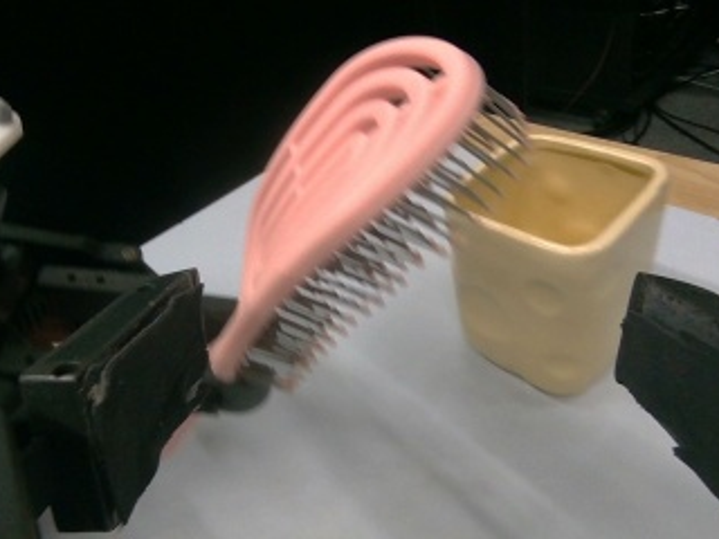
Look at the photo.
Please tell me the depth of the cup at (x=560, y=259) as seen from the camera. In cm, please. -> ~19.9 centimeters
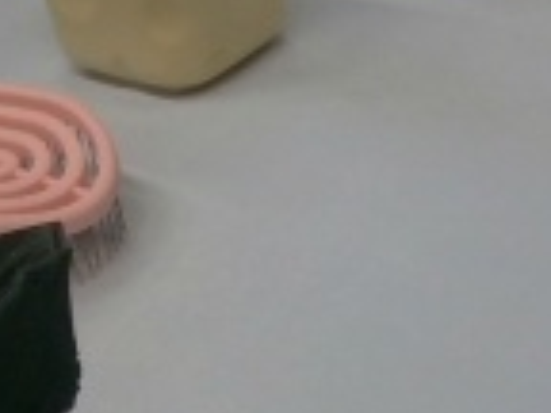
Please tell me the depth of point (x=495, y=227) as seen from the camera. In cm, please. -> ~25.7 centimeters
